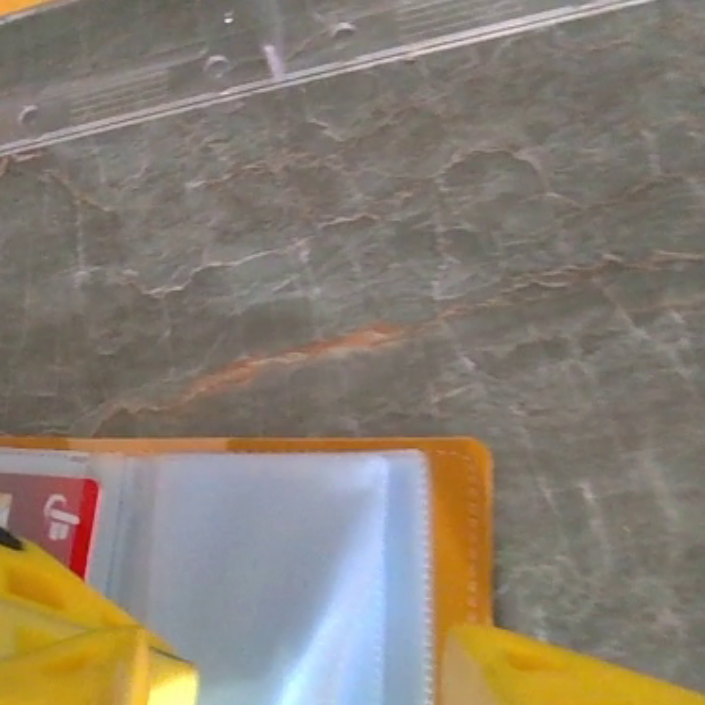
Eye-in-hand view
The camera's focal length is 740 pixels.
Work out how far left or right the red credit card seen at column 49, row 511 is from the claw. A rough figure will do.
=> left: 2 in
